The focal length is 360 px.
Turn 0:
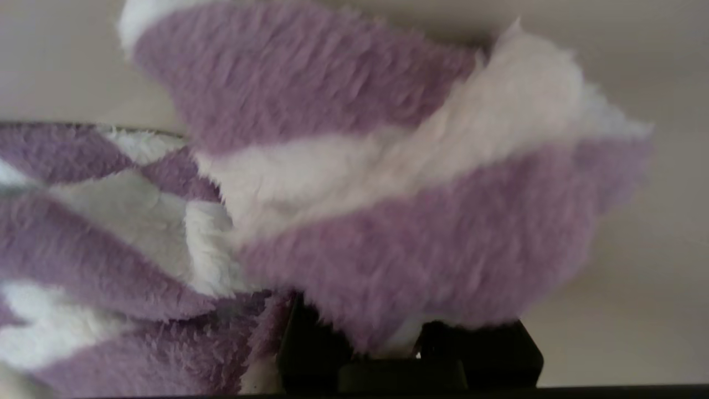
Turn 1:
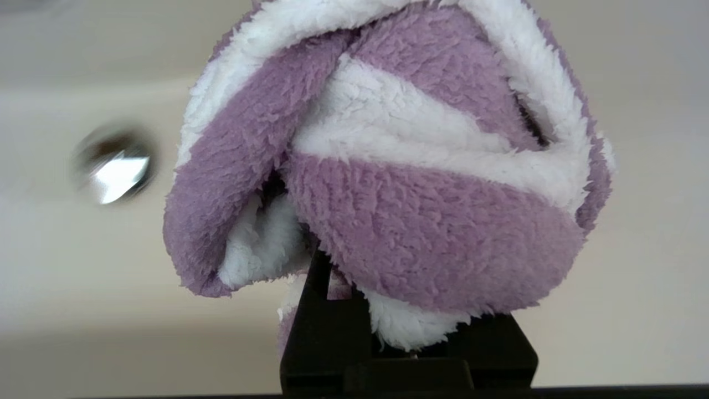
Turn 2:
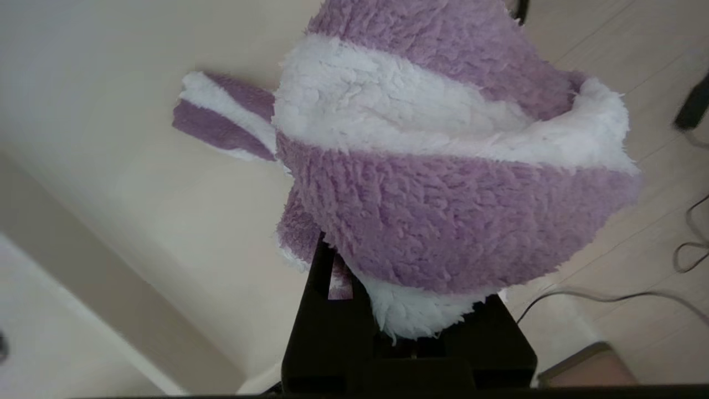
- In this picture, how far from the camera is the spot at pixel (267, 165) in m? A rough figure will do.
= 0.31
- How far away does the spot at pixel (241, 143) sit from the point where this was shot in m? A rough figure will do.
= 0.30
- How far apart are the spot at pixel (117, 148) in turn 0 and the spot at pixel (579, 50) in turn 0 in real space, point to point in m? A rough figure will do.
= 0.15
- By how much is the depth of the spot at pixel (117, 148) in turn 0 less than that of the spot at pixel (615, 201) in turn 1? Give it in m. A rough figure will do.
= 0.14
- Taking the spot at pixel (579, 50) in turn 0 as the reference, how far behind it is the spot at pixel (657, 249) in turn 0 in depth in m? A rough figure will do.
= 0.02
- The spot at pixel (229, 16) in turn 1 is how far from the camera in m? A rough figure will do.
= 0.30
